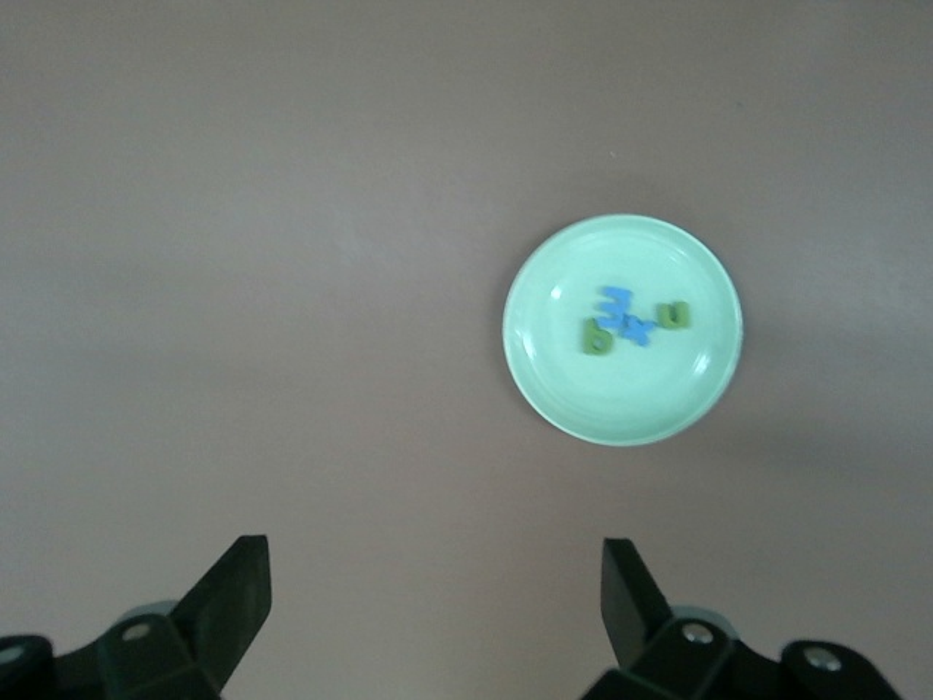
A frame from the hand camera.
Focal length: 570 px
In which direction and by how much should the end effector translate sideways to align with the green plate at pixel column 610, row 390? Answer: Roughly 137 millimeters right.
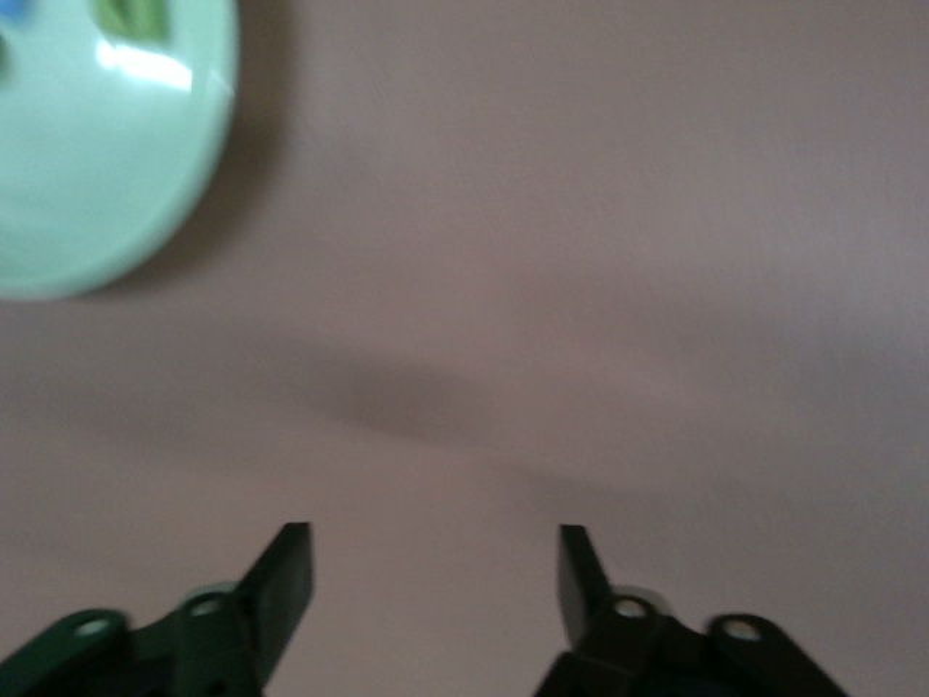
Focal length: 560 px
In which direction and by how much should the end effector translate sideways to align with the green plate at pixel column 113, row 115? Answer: Roughly 129 millimeters left.
